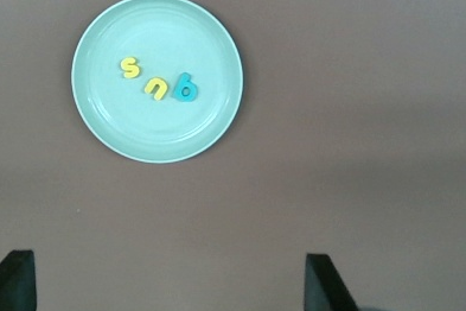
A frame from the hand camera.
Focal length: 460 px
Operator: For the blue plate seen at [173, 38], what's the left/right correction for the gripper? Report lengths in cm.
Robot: 2.2 cm to the left, more or less.
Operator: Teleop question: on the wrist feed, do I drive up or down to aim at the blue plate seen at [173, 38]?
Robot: Up, in the image.
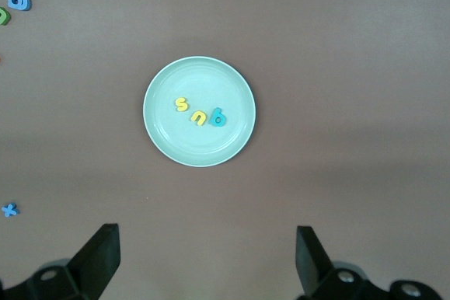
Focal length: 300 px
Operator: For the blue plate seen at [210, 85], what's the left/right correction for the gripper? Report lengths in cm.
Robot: 2.2 cm to the left, more or less.
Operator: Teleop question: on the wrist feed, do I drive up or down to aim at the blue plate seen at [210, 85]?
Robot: Up, in the image.
